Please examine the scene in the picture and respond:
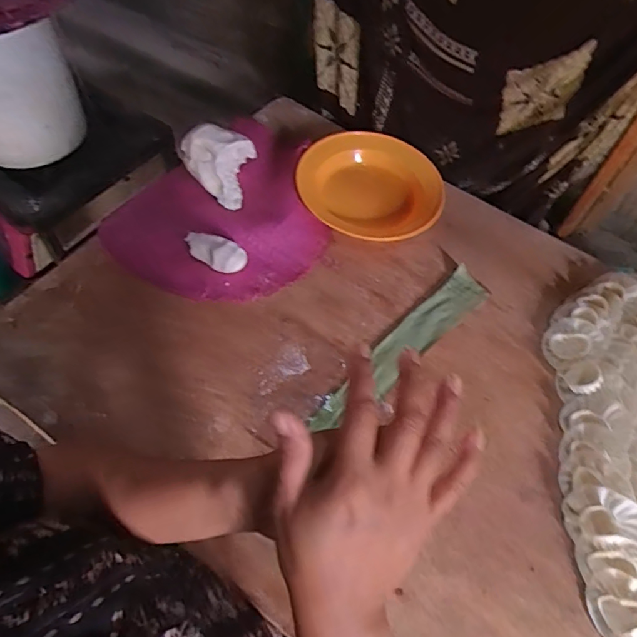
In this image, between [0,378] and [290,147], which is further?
[290,147]

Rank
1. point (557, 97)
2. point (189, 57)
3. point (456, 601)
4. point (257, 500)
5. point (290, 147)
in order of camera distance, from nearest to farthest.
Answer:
point (257, 500)
point (456, 601)
point (557, 97)
point (290, 147)
point (189, 57)

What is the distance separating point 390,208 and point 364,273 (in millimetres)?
154

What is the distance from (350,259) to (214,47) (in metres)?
0.720

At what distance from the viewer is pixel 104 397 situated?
0.570 metres

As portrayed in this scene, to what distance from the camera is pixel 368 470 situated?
10.50 inches

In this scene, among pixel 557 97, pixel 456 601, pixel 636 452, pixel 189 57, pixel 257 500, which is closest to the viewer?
pixel 257 500

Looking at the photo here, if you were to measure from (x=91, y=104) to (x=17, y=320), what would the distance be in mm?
514

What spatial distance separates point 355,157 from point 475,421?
1.464 ft

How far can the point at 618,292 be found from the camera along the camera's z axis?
66.8cm

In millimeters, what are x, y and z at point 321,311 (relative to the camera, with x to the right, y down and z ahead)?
(4, -10, 653)

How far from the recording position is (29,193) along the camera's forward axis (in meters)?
0.785

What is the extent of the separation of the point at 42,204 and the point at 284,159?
0.406 metres

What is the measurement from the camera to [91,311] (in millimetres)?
620

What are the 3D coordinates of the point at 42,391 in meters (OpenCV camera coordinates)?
(-0.320, 0.085, 0.562)

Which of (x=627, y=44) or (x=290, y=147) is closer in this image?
(x=627, y=44)

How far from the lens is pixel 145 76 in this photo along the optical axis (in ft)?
3.811

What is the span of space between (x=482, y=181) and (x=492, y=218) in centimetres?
7.1

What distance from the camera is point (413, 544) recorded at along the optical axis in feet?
0.954

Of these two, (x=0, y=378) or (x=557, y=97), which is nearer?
(x=0, y=378)

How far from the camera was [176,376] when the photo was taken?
59.6 centimetres

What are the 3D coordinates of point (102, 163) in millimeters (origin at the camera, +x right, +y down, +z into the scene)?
(-395, -284, 887)

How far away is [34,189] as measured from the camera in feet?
2.728
